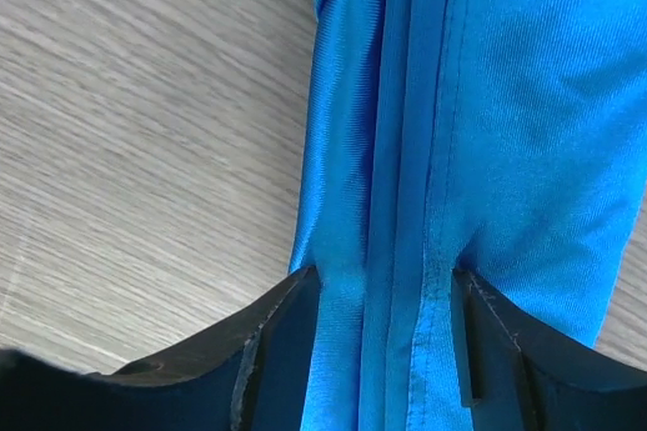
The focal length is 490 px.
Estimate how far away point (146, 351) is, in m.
0.170
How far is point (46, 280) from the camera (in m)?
0.158
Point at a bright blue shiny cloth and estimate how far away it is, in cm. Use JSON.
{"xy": [503, 70], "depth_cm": 12.5}
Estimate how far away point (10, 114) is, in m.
0.134
